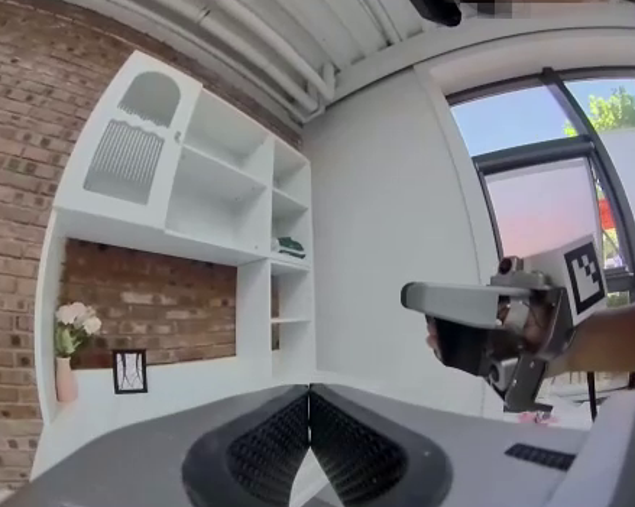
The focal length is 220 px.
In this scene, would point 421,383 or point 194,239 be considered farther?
point 421,383

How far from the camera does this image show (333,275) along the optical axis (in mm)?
1366

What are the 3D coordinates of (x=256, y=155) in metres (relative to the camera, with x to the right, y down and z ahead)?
(-0.319, -0.531, 1.100)

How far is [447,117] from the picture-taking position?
45.80 inches

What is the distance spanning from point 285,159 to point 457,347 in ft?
4.213

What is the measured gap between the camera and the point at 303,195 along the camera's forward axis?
4.120ft

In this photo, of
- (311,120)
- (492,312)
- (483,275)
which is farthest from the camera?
(311,120)

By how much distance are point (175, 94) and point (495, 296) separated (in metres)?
1.042

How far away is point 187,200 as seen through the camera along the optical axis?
0.883 m

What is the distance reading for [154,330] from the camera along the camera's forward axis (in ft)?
2.362

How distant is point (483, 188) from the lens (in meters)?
1.185

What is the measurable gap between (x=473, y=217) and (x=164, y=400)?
1595mm

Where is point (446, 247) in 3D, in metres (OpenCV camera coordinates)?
(0.660, -0.037, 1.037)

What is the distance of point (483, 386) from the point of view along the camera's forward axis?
0.762 meters

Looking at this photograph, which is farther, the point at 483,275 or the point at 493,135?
the point at 493,135

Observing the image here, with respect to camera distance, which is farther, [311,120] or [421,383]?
[311,120]

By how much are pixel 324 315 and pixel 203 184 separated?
3.280ft

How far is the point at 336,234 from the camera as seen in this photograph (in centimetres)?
142.4

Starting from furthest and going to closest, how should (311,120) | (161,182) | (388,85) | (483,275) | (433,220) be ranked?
(311,120)
(388,85)
(433,220)
(483,275)
(161,182)

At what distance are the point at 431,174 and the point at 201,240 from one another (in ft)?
4.015

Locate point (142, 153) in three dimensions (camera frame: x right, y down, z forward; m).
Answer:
(-0.526, -0.316, 0.529)

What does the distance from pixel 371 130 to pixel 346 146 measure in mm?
213

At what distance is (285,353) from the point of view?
3.585 ft
